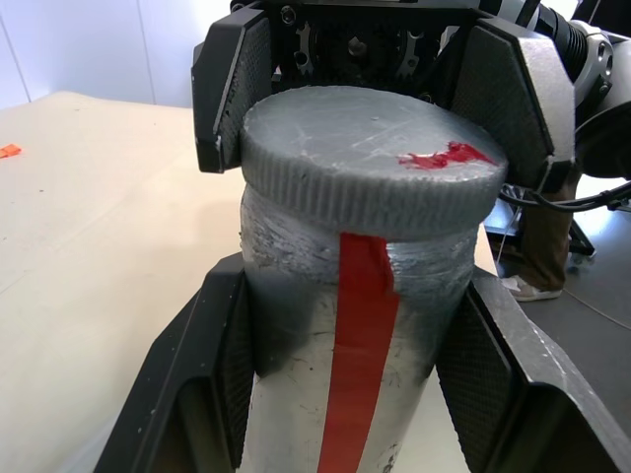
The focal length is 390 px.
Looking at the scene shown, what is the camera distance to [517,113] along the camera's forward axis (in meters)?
0.07

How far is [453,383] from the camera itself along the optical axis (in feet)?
0.26

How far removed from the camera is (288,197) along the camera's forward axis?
0.06 metres

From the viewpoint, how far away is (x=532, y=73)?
0.07 metres

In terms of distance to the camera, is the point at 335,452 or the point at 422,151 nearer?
the point at 422,151

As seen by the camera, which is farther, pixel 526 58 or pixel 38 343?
pixel 38 343

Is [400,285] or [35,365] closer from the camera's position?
[400,285]

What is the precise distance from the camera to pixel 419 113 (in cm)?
7.6

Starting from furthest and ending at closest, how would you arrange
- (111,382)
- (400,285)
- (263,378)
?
(111,382) > (263,378) > (400,285)

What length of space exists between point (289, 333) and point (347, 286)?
16 mm

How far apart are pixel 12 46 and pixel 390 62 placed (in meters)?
0.84

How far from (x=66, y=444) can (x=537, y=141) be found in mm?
250

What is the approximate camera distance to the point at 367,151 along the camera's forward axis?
0.06m

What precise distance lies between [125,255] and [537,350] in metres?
0.34

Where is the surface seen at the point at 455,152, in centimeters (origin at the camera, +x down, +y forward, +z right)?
(-1.4, 6.3, 2.2)

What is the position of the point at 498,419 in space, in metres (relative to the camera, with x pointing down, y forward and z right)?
(0.029, 0.062, 0.029)

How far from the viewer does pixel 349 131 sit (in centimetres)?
6.6

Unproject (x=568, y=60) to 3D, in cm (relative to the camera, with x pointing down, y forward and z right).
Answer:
(-9.6, 21.1, 13.7)

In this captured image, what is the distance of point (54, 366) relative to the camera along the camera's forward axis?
0.785 feet

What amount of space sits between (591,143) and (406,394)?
0.771 ft

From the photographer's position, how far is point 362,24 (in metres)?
0.11

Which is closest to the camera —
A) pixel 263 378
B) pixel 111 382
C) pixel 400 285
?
pixel 400 285

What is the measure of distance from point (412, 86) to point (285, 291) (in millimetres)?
81
